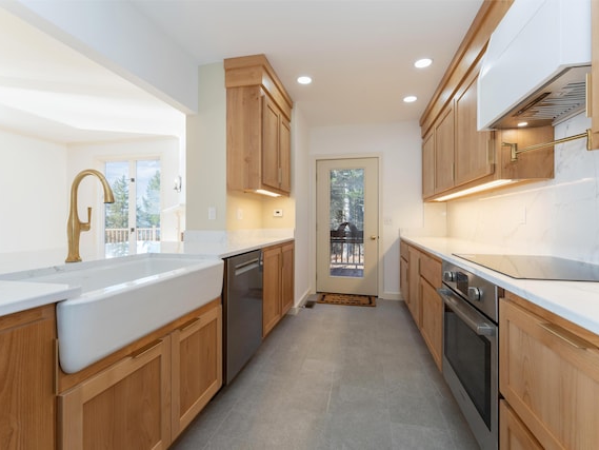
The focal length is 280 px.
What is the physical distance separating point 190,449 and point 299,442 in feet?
1.75

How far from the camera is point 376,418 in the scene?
5.14 feet

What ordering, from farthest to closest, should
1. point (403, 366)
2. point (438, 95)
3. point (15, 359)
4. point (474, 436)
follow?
point (438, 95), point (403, 366), point (474, 436), point (15, 359)

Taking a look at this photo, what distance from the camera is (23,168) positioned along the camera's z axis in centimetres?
506

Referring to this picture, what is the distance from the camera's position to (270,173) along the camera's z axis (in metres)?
2.77

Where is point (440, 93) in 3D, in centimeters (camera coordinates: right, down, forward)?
(145, -135, 283)

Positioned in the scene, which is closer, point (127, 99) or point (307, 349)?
point (307, 349)

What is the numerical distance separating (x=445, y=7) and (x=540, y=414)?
228 centimetres

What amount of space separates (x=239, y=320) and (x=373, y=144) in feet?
10.4

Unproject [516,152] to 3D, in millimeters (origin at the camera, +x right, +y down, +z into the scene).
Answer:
(1239, -415, 1557)

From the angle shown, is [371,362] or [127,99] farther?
[127,99]

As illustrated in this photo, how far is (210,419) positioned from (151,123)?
448 cm

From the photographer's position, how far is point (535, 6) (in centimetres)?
118

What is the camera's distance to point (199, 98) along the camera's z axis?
105 inches

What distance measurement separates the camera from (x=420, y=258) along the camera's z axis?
2504mm

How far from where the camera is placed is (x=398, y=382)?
1919mm

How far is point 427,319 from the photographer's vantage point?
2.21 m

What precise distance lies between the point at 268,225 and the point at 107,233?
401cm

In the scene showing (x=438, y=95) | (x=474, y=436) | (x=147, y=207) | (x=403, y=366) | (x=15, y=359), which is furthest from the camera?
(x=147, y=207)

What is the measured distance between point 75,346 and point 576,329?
4.47ft

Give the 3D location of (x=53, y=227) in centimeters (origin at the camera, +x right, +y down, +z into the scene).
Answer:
(-474, 4, 552)

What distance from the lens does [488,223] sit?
8.10 feet

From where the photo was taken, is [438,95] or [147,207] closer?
[438,95]
